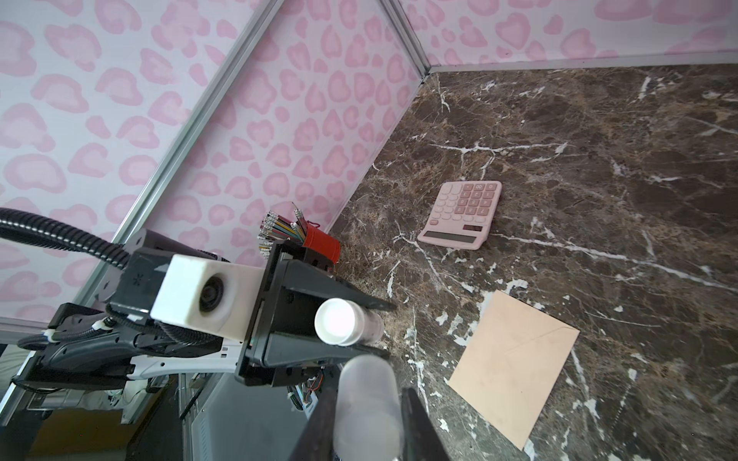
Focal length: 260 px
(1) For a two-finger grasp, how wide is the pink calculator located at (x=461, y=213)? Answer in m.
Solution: Something like 0.116m.
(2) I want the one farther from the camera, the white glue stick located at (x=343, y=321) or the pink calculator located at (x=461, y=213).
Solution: The pink calculator lies farther out.
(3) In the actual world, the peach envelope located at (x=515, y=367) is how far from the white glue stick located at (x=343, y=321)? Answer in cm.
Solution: Approximately 33.2cm.
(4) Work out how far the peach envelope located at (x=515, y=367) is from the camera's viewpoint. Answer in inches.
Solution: Its depth is about 14.2in.
